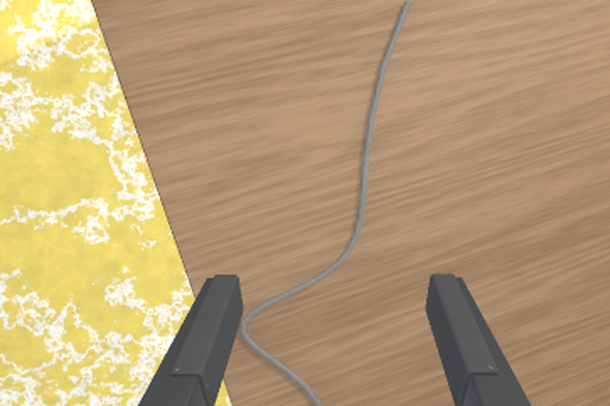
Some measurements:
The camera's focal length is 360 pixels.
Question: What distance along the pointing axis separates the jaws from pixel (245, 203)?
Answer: Around 8 in

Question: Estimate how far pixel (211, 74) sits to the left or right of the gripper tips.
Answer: 4 in left

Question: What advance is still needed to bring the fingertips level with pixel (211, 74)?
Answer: Around 10 in

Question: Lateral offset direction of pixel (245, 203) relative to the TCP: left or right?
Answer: Left

